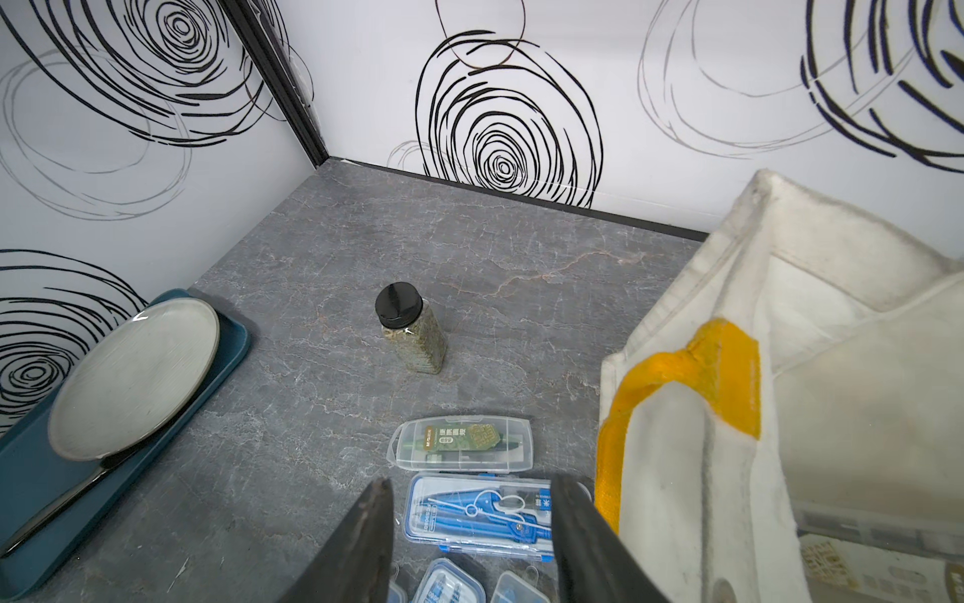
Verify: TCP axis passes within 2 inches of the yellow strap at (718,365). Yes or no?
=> No
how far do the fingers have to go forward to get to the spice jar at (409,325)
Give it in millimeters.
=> 203 millimeters.
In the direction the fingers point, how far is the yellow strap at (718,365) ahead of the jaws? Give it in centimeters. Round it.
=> 4 centimeters or so.
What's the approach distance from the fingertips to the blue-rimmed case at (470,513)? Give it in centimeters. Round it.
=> About 12 centimeters.
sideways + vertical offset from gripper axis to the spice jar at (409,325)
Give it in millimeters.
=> Shift 59 millimeters left and 69 millimeters down.
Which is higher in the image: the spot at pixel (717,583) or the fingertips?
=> In the image, the fingertips appear higher than the spot at pixel (717,583).
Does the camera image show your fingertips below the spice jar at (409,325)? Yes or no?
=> Yes.
